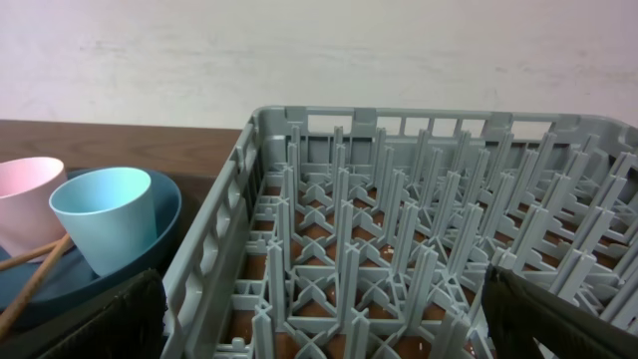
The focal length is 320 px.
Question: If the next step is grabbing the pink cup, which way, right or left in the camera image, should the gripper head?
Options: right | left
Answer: left

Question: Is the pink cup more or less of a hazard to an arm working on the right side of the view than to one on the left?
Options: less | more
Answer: less

